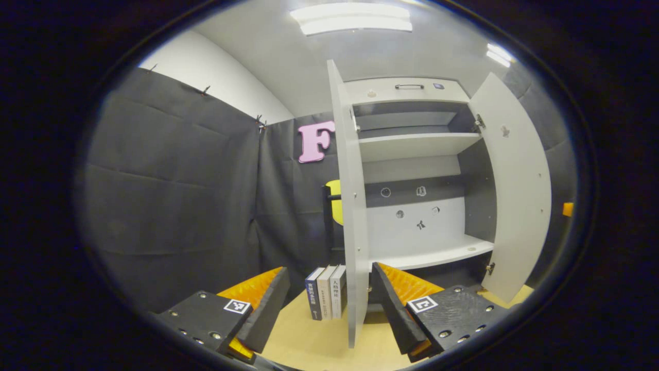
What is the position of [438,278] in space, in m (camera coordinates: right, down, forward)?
(0.528, 0.492, 0.549)

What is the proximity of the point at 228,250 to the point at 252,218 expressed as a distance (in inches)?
11.30

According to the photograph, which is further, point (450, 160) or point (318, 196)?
point (318, 196)

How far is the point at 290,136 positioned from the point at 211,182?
59.7cm

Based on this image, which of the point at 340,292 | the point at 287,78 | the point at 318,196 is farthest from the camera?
the point at 287,78

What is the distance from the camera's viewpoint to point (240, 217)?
86.8cm

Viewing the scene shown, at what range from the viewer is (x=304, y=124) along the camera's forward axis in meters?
1.024

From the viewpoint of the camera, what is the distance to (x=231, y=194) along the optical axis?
833 millimetres

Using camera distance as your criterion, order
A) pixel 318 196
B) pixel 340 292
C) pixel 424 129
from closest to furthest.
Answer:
1. pixel 340 292
2. pixel 424 129
3. pixel 318 196

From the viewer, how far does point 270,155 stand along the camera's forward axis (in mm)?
1014

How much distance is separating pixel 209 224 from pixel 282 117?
173.0cm

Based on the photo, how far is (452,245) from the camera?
1.597 feet

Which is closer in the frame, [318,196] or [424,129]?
[424,129]

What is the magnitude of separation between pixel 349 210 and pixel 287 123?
1.028m

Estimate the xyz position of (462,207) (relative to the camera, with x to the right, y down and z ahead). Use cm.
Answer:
(55.6, 8.9, 51.6)

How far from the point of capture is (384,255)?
1.939 feet

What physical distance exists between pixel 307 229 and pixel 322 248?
0.154m

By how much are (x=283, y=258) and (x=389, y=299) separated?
38.75 inches

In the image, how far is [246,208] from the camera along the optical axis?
922mm

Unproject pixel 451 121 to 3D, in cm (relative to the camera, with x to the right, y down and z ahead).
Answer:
(59.9, -36.9, 57.4)

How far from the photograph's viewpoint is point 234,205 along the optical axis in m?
0.844

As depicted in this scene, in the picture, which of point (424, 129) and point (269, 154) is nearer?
point (424, 129)

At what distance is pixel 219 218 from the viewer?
73.5 cm
